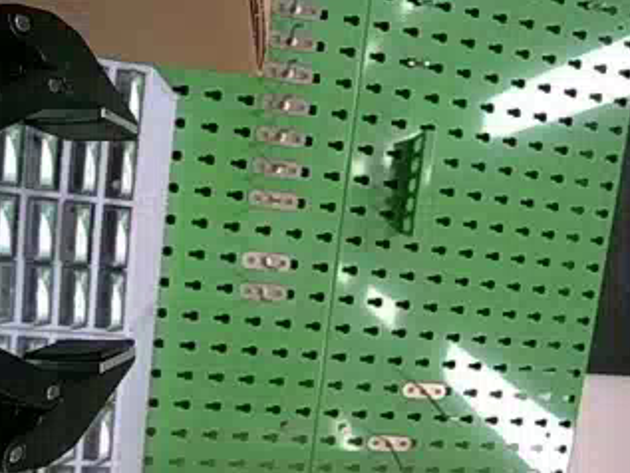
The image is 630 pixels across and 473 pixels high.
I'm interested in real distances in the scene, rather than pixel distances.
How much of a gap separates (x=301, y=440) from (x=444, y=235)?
1.442ft

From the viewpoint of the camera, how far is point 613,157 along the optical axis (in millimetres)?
782

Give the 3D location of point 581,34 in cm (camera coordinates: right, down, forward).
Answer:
(47.8, -36.3, 75.7)

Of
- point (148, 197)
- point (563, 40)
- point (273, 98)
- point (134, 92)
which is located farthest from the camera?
point (563, 40)

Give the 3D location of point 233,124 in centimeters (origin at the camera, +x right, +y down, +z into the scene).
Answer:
(-13.1, -18.2, 69.7)

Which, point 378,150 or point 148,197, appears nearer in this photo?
point 148,197

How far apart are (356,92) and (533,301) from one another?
1.618ft

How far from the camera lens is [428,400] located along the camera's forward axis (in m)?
0.772

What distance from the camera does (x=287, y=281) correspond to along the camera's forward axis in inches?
28.59

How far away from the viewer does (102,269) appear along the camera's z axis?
541 millimetres

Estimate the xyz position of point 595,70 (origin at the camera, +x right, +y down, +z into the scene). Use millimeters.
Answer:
(504, -299, 758)

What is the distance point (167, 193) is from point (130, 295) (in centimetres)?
19.9

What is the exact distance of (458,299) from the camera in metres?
0.762

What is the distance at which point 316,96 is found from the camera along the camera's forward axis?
71.0 cm

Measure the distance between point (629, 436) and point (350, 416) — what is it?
69.1 cm

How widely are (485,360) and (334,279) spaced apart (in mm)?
322

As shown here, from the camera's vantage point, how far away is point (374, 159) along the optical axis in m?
0.728

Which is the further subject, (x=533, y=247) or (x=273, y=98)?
(x=533, y=247)

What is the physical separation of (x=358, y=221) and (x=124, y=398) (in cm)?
43.9

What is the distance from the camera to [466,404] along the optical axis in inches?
30.75

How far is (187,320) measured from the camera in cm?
71.2

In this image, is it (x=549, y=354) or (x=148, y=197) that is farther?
(x=549, y=354)

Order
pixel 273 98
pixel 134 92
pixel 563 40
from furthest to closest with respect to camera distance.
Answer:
1. pixel 563 40
2. pixel 273 98
3. pixel 134 92
